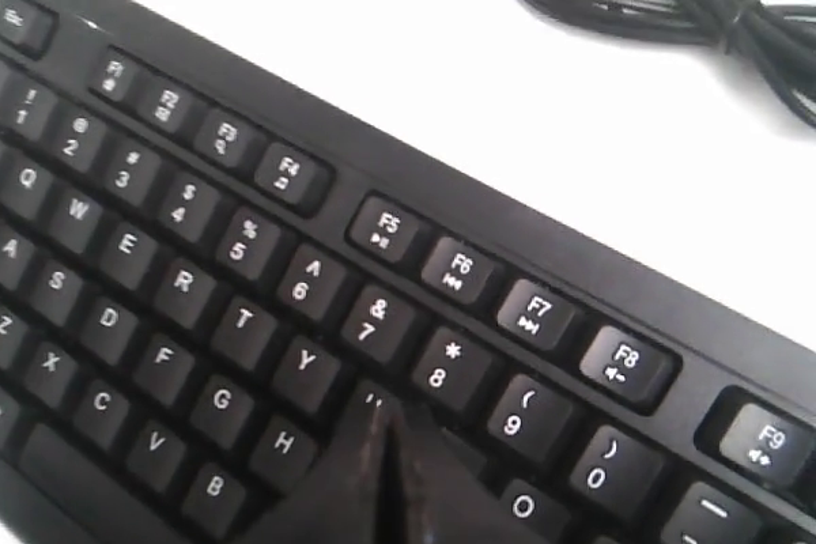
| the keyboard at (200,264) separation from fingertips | 80 mm |
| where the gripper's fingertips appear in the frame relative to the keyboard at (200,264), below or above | below |
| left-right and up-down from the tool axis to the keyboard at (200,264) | left 46 mm and up 23 mm |
